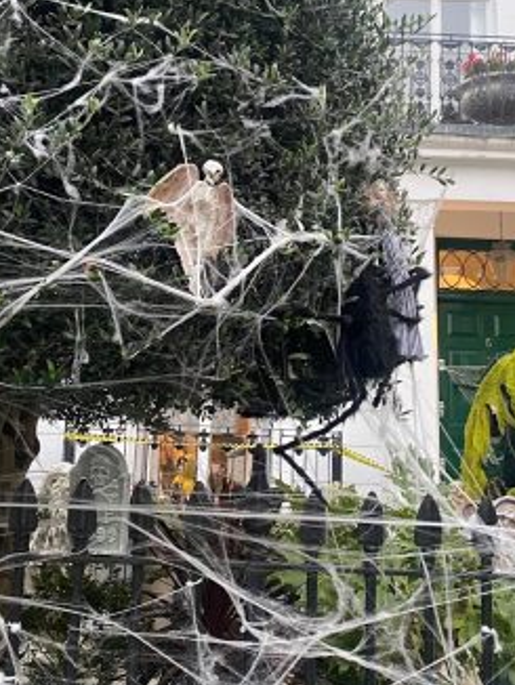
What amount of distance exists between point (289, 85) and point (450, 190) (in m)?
9.16

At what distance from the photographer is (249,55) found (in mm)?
3002

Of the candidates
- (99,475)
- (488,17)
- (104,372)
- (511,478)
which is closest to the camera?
(104,372)

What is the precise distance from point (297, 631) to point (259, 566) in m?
0.38

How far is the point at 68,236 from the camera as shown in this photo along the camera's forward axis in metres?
2.90

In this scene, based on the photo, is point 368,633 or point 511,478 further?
point 511,478

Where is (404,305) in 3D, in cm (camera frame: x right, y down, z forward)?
(52, -13, 375)

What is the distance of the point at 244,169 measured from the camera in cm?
315

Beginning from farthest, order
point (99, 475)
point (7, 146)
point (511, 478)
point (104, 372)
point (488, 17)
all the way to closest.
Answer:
point (488, 17)
point (511, 478)
point (99, 475)
point (104, 372)
point (7, 146)

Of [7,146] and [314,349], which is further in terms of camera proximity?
[314,349]

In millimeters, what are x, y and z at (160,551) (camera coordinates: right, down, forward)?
(-340, 727, 3759)

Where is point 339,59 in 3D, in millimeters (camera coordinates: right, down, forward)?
(269, -925, 3383)

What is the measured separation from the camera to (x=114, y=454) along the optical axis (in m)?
4.10

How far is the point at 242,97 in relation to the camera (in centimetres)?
305

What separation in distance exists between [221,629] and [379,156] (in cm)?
181

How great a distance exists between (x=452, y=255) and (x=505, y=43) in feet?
9.00

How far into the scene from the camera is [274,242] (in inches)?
114

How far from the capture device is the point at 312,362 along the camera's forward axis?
390cm

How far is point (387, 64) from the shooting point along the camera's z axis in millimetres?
3769

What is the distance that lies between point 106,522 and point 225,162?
1432 mm

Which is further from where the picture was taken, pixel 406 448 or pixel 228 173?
pixel 406 448

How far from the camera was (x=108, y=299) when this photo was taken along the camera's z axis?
9.15ft

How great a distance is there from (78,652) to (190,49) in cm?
195
